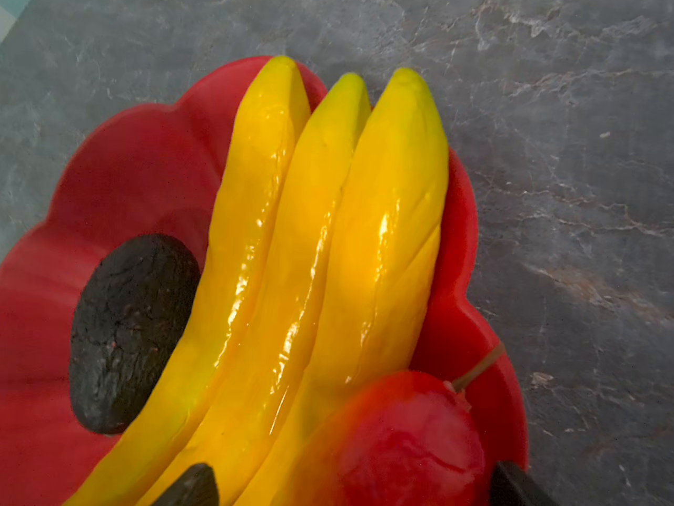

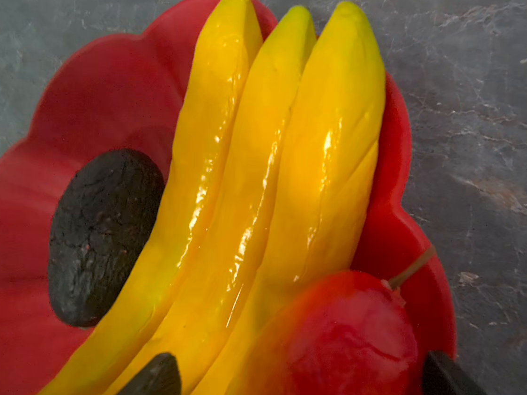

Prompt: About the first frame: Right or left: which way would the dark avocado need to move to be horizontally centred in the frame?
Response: Right

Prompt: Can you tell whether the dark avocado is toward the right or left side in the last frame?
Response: Left

